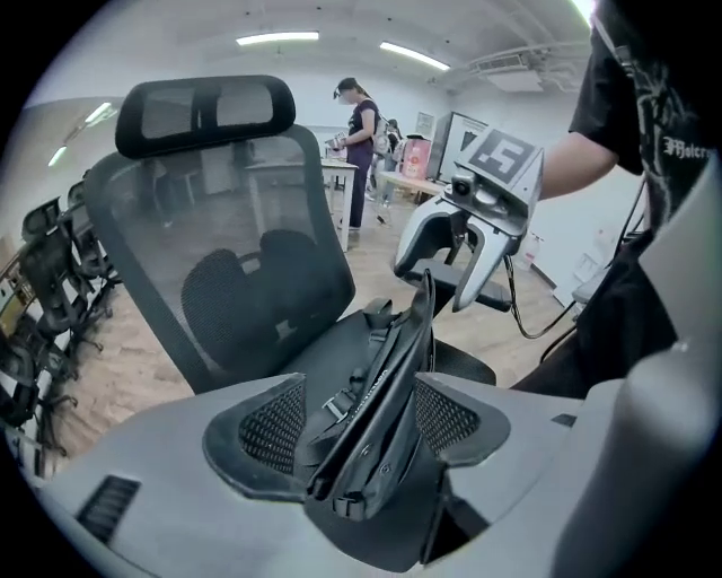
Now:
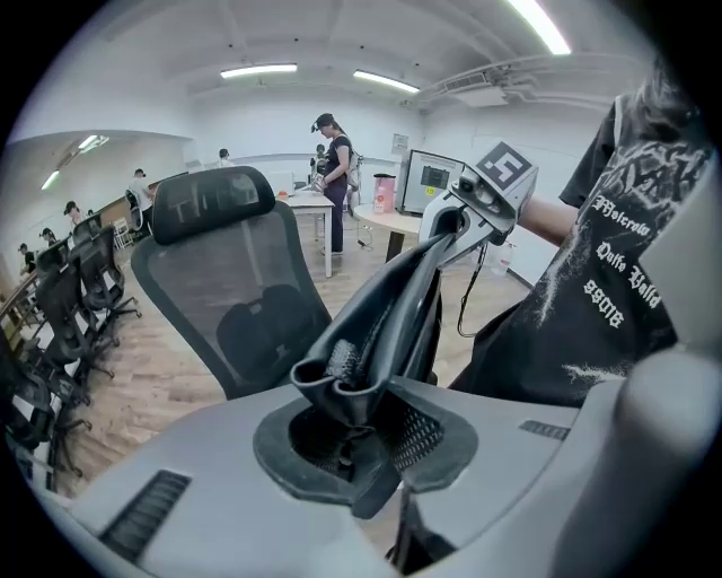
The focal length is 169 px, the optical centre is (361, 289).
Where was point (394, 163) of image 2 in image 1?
hidden
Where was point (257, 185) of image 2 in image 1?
[274, 96]
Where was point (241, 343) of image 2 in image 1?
[223, 314]
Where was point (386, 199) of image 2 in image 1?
[420, 162]
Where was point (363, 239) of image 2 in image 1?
[383, 216]
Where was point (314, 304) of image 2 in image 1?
[335, 264]
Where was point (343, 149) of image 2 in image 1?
[368, 113]
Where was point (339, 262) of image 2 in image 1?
[355, 237]
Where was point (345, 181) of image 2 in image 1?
[371, 148]
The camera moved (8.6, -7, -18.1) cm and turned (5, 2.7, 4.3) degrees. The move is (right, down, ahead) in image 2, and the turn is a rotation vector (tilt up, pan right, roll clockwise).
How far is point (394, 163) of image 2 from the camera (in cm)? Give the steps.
Match in image 1: hidden, so can't triangulate
Depth by eye: about 388.6 cm
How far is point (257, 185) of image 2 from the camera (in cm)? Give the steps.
Match in image 1: (274, 96)
Lens distortion: too large to triangulate
Depth by eye: about 42.3 cm
